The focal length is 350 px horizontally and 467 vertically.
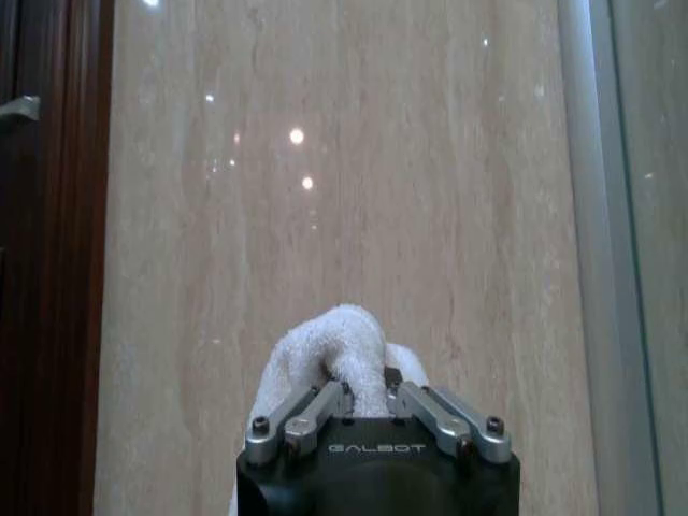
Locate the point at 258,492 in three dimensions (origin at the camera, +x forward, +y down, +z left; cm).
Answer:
(11.3, 5.6, 3.0)

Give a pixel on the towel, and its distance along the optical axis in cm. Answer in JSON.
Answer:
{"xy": [339, 348], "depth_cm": 17.6}

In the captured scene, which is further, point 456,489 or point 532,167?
point 532,167

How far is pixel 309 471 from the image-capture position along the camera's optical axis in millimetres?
117

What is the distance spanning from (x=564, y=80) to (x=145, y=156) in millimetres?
464

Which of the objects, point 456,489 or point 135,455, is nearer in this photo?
point 456,489

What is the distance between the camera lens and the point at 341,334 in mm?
178

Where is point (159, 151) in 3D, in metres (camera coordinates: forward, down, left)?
(0.373, -0.091, 0.203)

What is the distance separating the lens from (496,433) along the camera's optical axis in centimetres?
13.0

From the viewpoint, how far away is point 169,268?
0.360 metres

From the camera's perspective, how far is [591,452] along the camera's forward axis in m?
0.350

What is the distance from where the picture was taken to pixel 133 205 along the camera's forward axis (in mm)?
366

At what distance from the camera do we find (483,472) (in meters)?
0.122

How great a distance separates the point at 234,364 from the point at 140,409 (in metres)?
0.098

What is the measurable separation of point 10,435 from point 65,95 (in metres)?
0.261

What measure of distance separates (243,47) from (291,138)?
3.82 inches

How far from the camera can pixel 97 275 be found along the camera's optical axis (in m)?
0.345
